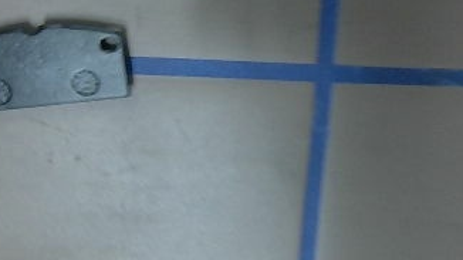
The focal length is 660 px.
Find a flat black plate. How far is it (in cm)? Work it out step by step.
Pixel: (39, 67)
Endpoints: (34, 25), (43, 105)
Apparent span = √((43 - 34)² + (105 - 25)²) = 81 px
Real span ≈ 4.7 cm
Distance = focal length × real span / apparent span = 660 × 4.7 / 81 = 38.3 cm
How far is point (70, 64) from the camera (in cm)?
38.0
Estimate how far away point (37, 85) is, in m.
0.38
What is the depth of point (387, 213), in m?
0.42
